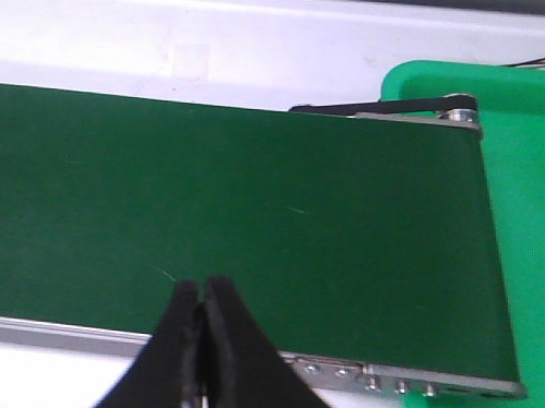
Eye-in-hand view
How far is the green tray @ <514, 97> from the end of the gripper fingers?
around 38.7 centimeters
